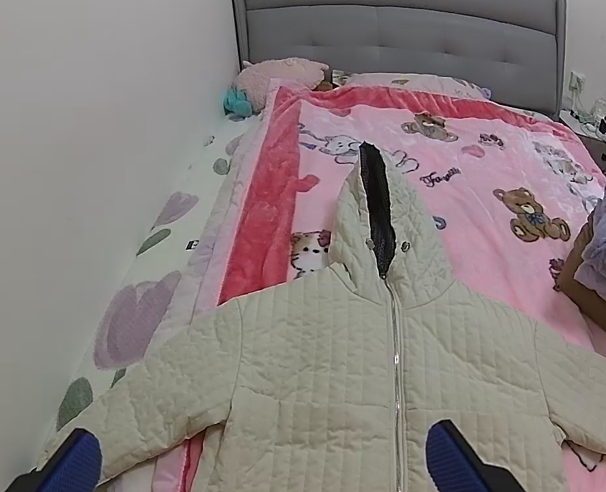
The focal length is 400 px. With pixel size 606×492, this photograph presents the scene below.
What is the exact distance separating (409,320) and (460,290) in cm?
11.8

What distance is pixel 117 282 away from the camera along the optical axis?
0.827m

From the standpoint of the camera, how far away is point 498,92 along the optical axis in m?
1.635

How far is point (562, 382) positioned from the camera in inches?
20.46

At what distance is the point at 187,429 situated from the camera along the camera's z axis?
0.475 m

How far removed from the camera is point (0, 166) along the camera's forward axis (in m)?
0.468

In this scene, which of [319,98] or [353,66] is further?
[353,66]

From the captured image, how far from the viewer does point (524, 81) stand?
159.5 cm

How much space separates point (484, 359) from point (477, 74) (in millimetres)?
1538

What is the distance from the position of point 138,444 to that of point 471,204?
889 millimetres

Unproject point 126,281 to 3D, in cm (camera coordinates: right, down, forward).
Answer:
(-39.5, 7.0, 83.6)

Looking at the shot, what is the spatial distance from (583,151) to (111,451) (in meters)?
1.772

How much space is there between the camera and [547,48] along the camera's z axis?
59.37 inches

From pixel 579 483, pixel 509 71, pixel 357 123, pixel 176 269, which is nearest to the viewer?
pixel 579 483

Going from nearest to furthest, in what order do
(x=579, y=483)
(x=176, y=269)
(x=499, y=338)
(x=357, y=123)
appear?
(x=579, y=483), (x=499, y=338), (x=176, y=269), (x=357, y=123)

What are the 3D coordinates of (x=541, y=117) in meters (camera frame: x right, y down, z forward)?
(1.085, -0.634, 1.536)

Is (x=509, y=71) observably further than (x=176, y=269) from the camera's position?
Yes

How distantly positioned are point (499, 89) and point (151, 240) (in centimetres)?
164.5

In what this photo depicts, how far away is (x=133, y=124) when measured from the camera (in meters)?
0.875

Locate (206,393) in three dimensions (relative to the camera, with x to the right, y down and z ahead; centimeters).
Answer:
(-13.0, 19.8, 50.3)

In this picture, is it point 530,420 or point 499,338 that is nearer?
point 530,420

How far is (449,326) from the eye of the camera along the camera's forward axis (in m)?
0.604

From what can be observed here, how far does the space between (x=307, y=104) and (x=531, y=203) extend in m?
0.831
